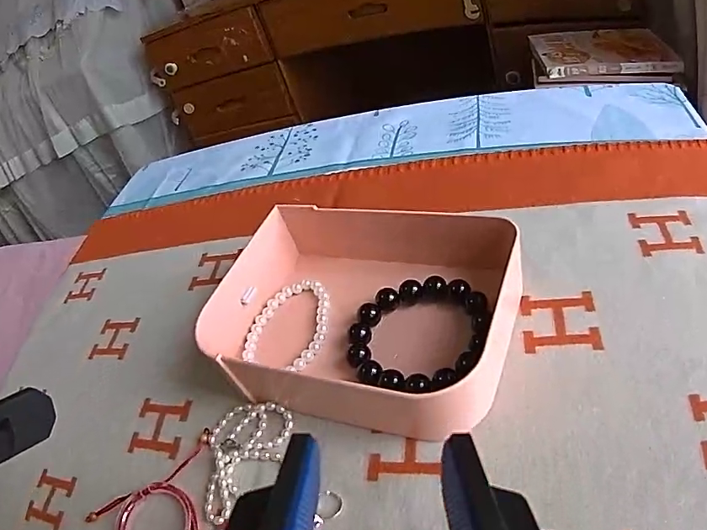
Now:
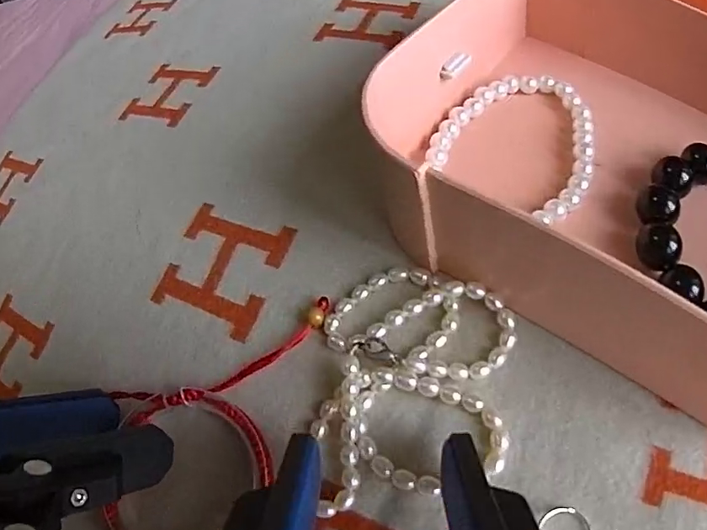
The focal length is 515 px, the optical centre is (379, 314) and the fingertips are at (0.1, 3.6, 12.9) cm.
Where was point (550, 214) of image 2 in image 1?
[303, 359]
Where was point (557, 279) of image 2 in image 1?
[308, 392]
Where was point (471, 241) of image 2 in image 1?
[268, 385]
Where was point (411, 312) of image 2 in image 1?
[244, 423]
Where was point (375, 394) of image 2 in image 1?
[233, 464]
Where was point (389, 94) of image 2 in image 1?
[210, 326]
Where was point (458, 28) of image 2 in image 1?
[244, 272]
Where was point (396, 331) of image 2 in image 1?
[239, 434]
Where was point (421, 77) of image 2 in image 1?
[230, 309]
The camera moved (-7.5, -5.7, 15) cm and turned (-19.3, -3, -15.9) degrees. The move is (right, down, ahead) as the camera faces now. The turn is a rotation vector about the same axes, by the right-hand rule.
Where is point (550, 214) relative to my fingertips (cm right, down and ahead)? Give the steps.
Same point in image 1: (303, 359)
Lens distortion: small
Without the rotation = (303, 359) rotated by (19.3, 3, 15.9) degrees = (343, 165)
Shift in x = 343 - 550 = -207 px
Pixels from centre = 343 - 379 = -36 px
Depth = (focal length * move right - pixels from centre * move ahead) / shift = (515 * (-7.5) - (-36) * 15) / (-207) = (-3862.5 - (-540)) / (-207) = -3322.5 / (-207) = 16.1 cm
Right of the camera: about 5.6 cm
Down from the camera: about -3.3 cm
From the fingertips = (right, down, depth) - fingertips = (5.6, -3.3, 16.1) - (0.1, 3.6, 12.9) = (5.5, -6.9, 3.2) cm
Between the fingers? no
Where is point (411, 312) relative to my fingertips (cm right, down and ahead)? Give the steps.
Same point in image 1: (244, 423)
Lens distortion: too large to triangulate
Depth by eye: about 15.3 cm
Right of the camera = (x - centre x) * depth / focal length = (411 - 379) * 15.3 / 515 = 1.0 cm
Down from the camera = (y - centre y) * depth / focal length = (312 - 314) * 15.3 / 515 = -0.1 cm
From the fingertips = (right, down, depth) - fingertips = (1.0, -0.1, 15.3) - (0.1, 3.6, 12.9) = (0.9, -3.7, 2.4) cm
Between the fingers? no
